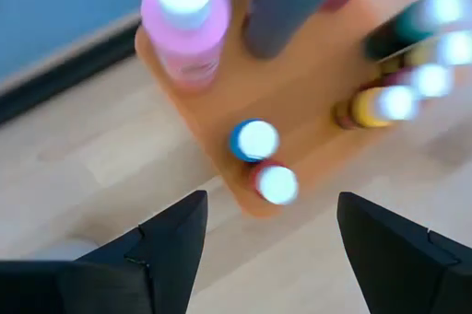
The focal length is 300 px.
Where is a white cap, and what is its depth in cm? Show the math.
Location: (195, 6)
Edges: (160, 6), (209, 6)
Span in pixels = 209 - 160 = 49 px
Real span ≈ 2.4 cm
Depth = focal length * real span / span in pixels = 300 * 2.4 / 49 = 14.7 cm
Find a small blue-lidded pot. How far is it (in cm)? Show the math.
Location: (254, 140)
Edges: (254, 119), (254, 162)
Span in pixels = 162 - 119 = 43 px
Real span ≈ 3.1 cm
Depth = focal length * real span / span in pixels = 300 * 3.1 / 43 = 21.6 cm
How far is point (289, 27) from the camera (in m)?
0.23
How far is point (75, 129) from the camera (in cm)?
28.9
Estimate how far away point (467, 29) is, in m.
0.34
